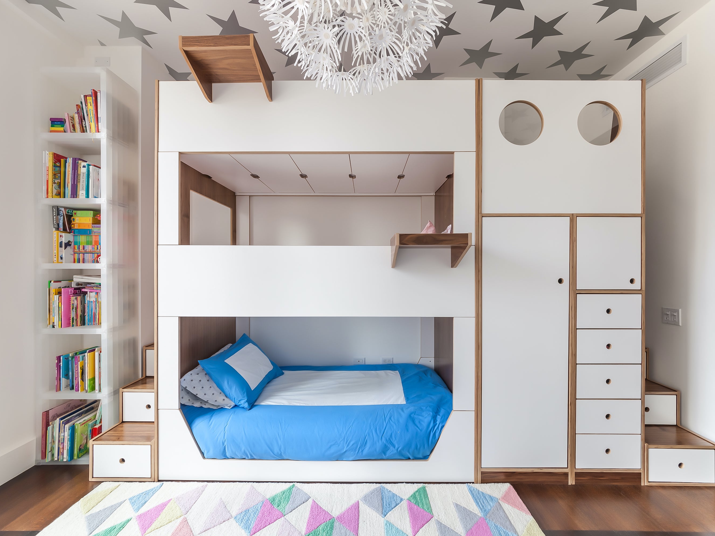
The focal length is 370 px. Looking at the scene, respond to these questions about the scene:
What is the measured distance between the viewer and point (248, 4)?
85.7 inches

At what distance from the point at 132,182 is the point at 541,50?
308 cm

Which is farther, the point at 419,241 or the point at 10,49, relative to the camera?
the point at 10,49

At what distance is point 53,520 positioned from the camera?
1.84 m

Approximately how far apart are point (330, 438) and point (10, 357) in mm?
1965

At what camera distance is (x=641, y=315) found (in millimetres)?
2069

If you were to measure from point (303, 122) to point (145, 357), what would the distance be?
6.62 ft

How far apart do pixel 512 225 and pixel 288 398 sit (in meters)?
1.74

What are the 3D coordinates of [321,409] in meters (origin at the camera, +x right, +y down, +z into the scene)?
(-0.21, 0.84, 2.17)

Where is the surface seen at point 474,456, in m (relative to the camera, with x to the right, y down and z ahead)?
(0.68, 1.08, 2.10)

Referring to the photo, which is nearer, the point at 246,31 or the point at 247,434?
the point at 247,434

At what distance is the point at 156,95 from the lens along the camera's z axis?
211 cm

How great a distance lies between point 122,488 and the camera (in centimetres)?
208

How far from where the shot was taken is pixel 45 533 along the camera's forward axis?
1.74m

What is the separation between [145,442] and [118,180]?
1.69 m

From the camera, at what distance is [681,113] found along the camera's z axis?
7.56ft

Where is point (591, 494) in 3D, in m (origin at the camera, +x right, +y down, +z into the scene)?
(1.29, 1.25, 1.99)

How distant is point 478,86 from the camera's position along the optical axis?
207cm

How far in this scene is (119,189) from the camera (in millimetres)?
2527

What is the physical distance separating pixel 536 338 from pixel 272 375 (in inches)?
71.7
